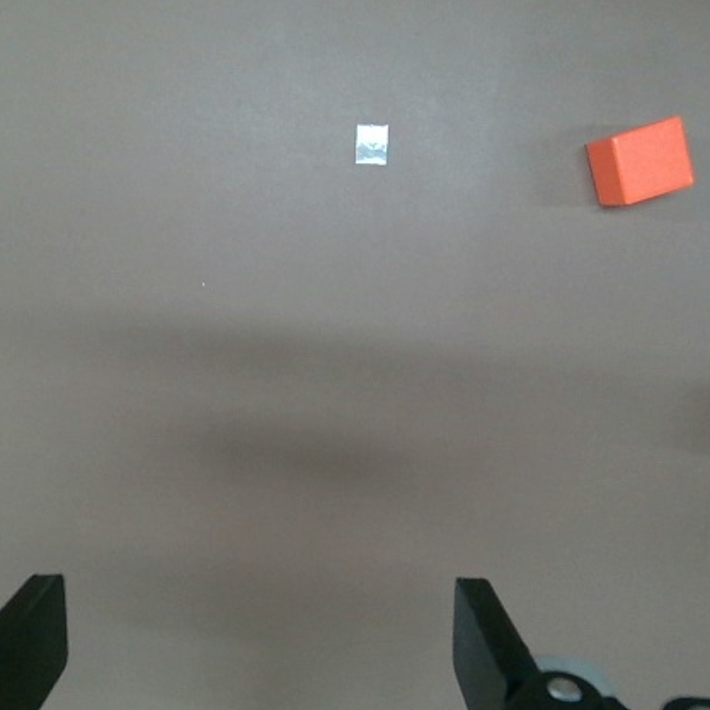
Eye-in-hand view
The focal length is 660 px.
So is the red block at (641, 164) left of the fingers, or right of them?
Looks like right.
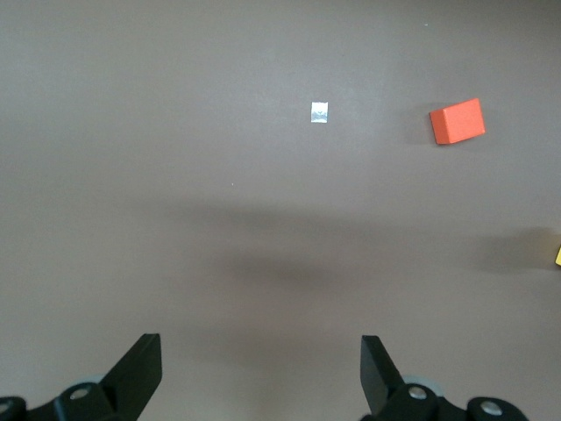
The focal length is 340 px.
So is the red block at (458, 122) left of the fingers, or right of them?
Looks like right.
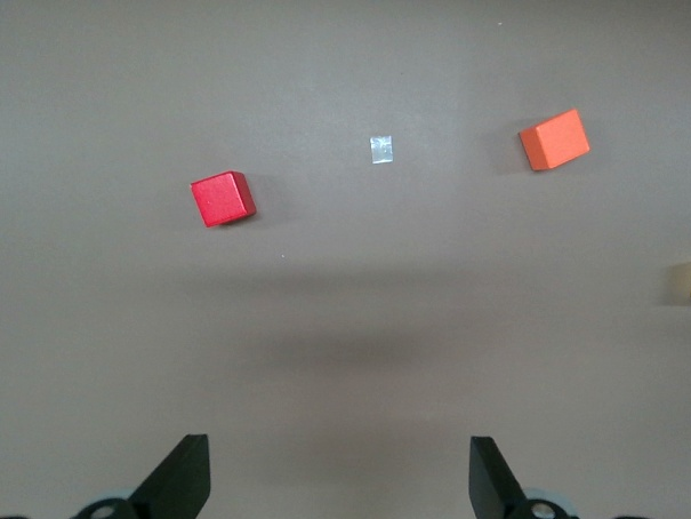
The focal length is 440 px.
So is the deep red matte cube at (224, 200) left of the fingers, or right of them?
Looks like left.
